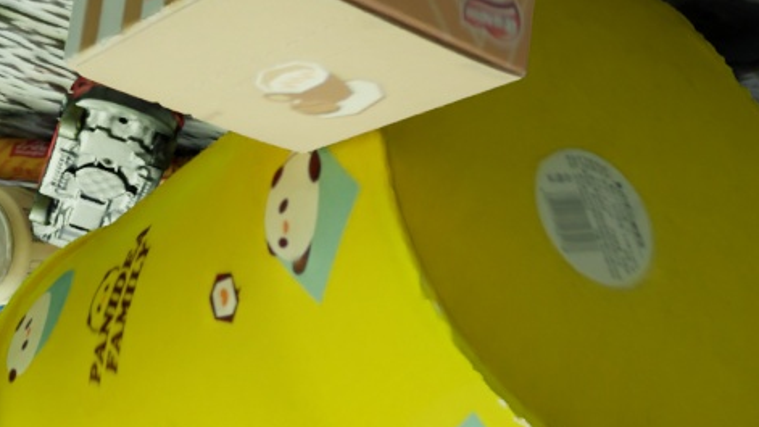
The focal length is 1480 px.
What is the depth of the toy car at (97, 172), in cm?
65.3
